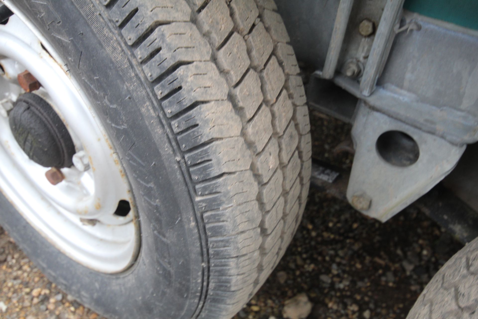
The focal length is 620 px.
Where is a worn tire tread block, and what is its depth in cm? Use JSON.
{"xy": [172, 48], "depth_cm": 40.4}
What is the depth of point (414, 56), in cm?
44.8
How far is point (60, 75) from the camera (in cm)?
47.1
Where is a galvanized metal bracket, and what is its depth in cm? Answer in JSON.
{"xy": [389, 178], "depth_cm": 51.0}
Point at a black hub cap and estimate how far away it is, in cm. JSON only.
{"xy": [41, 132], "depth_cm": 52.7}
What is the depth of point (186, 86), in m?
0.41
